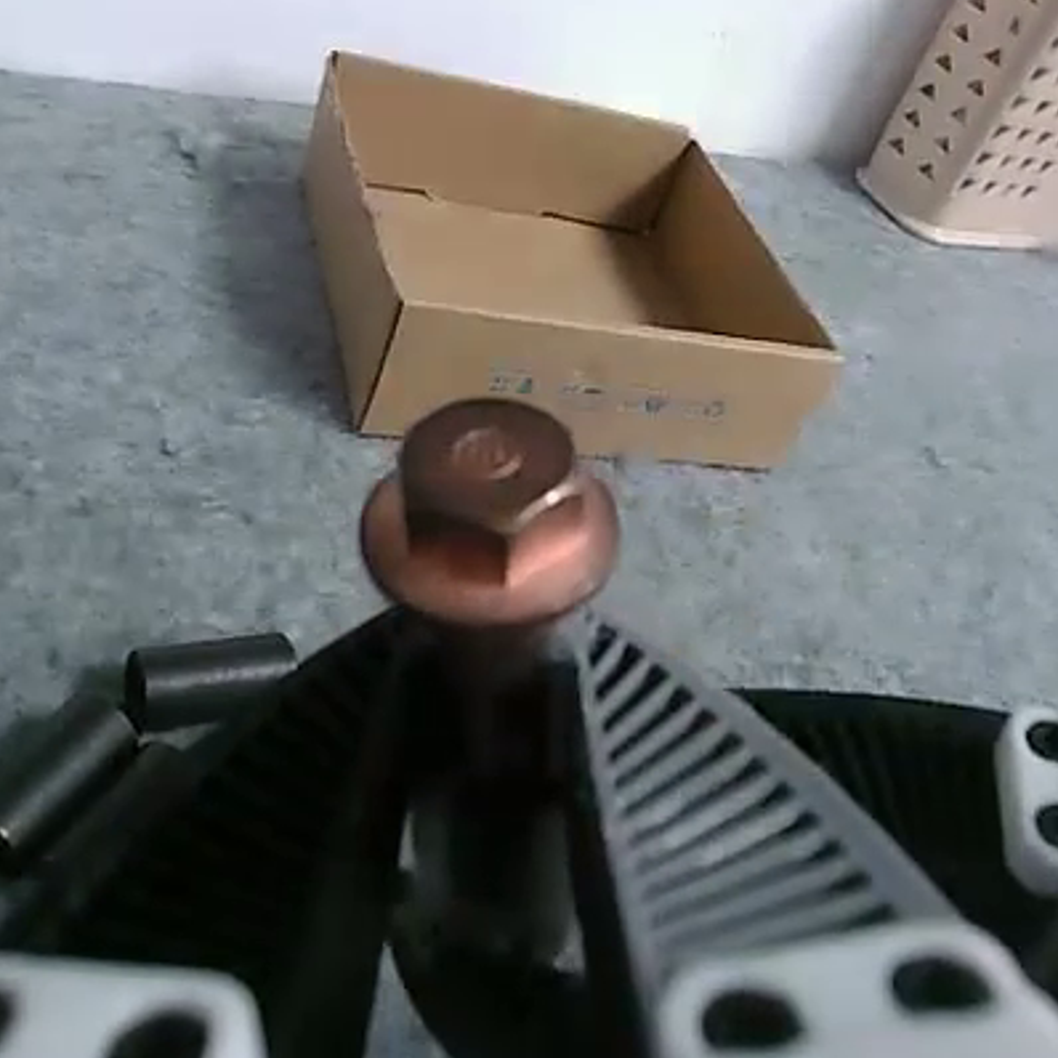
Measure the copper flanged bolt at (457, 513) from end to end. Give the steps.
Physical size ≈ 2.3 cm
Edge pixels: (365, 513), (615, 513)
Size in pixels = 615 − 365 = 250 px
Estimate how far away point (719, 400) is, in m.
0.407
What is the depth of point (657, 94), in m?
0.606
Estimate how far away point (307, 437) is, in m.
0.367
